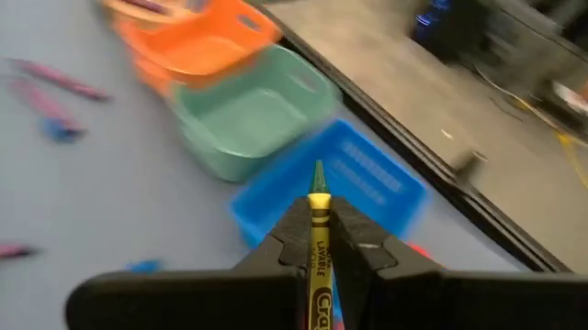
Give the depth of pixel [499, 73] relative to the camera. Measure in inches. About 100.7 in.
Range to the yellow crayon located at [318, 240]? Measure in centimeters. About 9.2 cm.
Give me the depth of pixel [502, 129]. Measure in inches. About 85.0 in.
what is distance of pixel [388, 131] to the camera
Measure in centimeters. About 38.1 cm.
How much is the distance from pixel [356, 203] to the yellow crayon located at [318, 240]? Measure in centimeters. About 22.6 cm.
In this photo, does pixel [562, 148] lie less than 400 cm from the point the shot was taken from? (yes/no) Yes.
